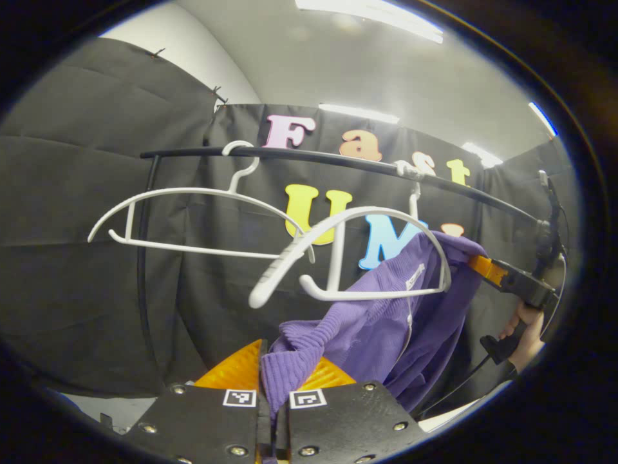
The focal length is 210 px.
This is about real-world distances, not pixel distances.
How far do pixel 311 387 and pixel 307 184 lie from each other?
106.8 centimetres

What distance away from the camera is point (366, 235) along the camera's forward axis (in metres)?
1.037

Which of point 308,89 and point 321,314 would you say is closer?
point 321,314

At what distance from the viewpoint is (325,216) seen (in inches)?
42.12

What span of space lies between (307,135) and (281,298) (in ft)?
3.384

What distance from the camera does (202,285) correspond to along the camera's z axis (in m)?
0.917

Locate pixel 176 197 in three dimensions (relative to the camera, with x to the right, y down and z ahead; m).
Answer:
(-0.666, -0.206, 0.871)

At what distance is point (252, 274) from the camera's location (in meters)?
0.953

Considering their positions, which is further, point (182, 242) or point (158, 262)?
point (182, 242)

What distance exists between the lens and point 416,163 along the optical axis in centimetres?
108.9

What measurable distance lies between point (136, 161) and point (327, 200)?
96.3cm

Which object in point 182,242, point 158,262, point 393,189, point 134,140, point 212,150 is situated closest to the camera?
point 212,150

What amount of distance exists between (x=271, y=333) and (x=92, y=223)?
100.3 centimetres

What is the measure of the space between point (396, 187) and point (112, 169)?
1.385 m

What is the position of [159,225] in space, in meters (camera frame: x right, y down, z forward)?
(-0.693, -0.036, 0.774)

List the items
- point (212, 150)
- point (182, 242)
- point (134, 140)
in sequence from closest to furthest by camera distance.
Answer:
point (212, 150)
point (134, 140)
point (182, 242)

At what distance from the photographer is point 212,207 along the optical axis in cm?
97.0

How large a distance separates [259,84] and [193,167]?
2310mm

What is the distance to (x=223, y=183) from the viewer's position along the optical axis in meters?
0.986

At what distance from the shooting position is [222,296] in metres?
0.924

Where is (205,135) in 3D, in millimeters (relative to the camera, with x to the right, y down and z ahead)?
(-592, -679, 997)

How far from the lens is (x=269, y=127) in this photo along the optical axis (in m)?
1.074

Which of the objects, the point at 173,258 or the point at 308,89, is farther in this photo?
the point at 308,89
